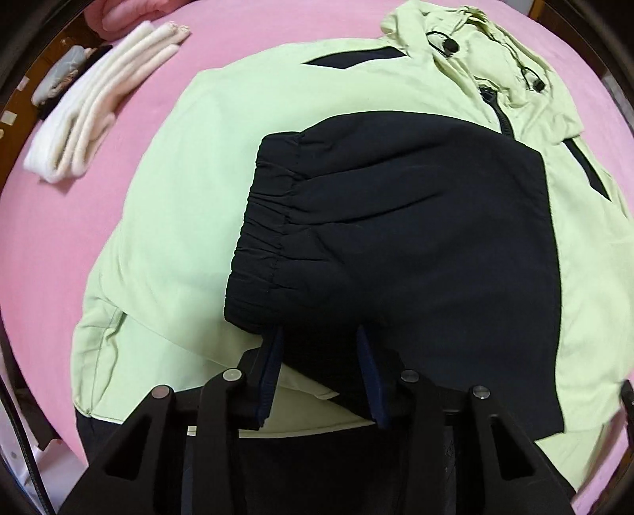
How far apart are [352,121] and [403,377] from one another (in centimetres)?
13.8

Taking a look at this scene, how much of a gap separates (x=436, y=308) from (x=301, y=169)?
106 mm

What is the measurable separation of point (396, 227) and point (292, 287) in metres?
0.061

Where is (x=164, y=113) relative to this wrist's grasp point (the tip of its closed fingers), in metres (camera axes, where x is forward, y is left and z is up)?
(0.082, 0.186, 0.226)

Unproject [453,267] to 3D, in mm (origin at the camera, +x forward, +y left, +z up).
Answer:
(113, -72, 0)

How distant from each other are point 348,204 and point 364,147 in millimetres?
37

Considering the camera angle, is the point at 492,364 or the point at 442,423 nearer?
the point at 442,423

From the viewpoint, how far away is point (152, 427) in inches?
1.89

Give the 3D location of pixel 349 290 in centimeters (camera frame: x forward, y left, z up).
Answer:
(12.0, -1.7, -1.1)

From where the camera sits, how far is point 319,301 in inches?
4.75

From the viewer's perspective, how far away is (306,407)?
119 mm

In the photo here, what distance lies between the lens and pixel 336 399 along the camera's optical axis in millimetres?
116

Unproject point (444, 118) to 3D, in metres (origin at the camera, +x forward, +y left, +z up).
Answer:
(0.120, -0.084, 0.098)

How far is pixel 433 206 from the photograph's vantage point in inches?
4.62

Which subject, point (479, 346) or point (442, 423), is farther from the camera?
point (479, 346)

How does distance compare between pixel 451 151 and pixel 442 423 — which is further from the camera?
pixel 451 151

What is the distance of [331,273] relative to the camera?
12.1 cm

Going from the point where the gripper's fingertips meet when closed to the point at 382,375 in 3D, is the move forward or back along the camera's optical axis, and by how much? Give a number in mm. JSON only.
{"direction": "back", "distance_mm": 54}

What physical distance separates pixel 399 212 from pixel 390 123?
5.8cm

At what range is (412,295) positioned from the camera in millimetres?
116

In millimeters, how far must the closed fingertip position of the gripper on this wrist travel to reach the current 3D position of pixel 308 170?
91

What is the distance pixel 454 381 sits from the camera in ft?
0.353

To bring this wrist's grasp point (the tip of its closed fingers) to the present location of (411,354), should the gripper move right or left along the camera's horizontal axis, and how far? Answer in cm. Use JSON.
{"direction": "right", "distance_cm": 4.9}

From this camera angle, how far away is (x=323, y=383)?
11.7cm
